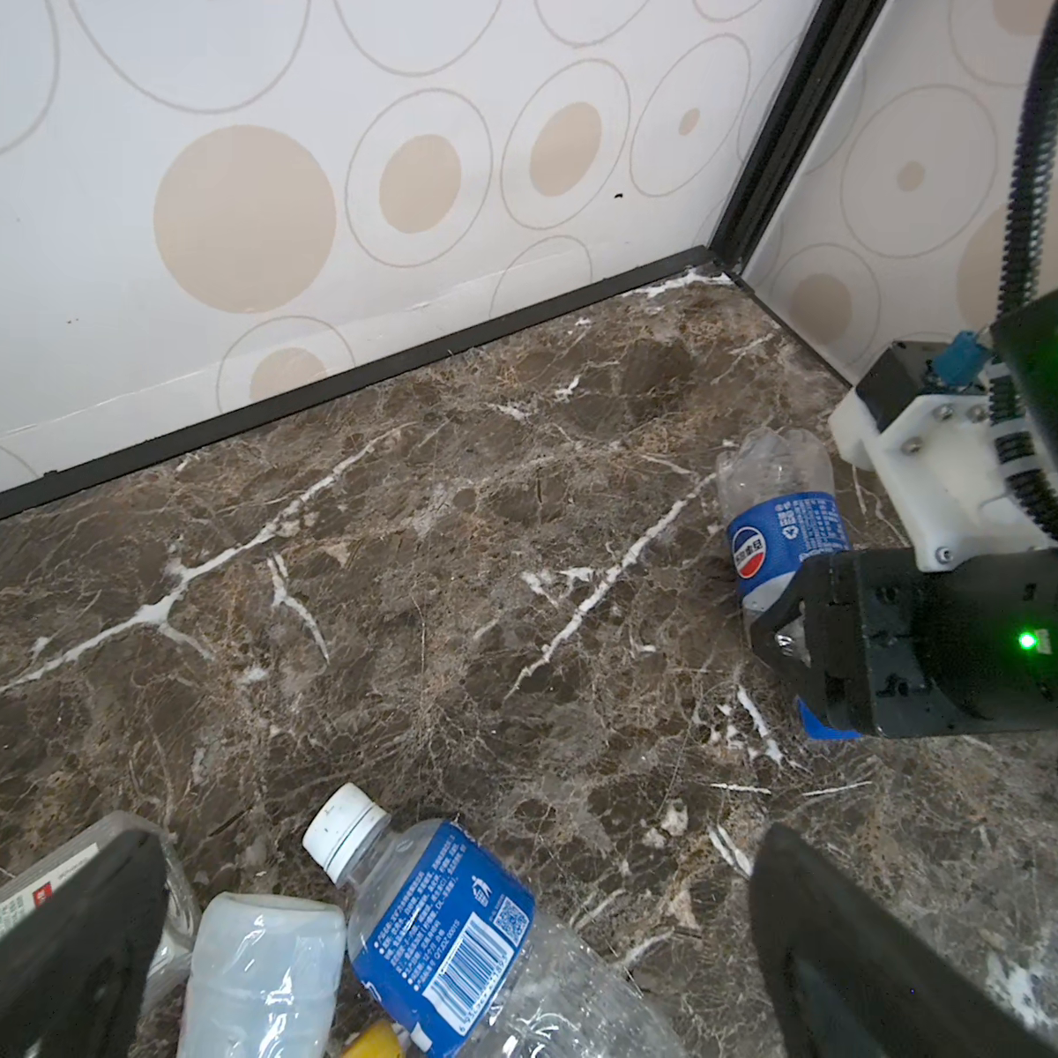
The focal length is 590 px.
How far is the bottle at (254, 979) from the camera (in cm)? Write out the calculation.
Real span ≈ 5.2 cm
Edges: (193, 970), (335, 993)
Apparent span = √((335 - 193)² + (993 - 970)²) = 144 px
Depth = focal length · real span / apparent span = 590 · 5.2 / 144 = 21.3 cm
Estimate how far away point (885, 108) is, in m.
0.429
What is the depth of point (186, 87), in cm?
28.2
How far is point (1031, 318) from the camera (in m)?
0.146
